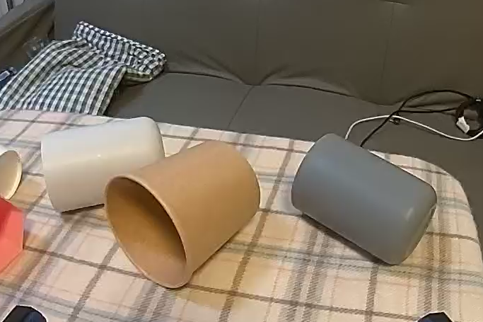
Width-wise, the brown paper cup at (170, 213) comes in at 7.4 cm.
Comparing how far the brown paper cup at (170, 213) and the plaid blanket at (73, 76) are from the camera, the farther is the plaid blanket.
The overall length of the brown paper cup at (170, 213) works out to 11.5 cm.
